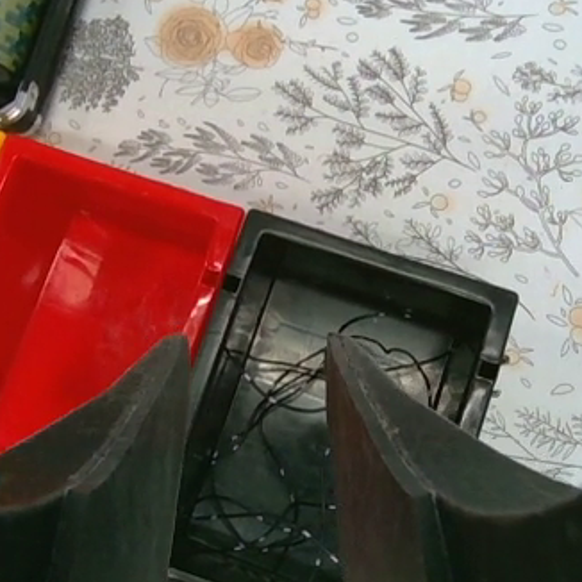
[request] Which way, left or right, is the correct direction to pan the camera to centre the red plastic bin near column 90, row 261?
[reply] left
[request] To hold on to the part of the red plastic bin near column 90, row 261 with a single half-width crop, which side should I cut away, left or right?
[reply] right
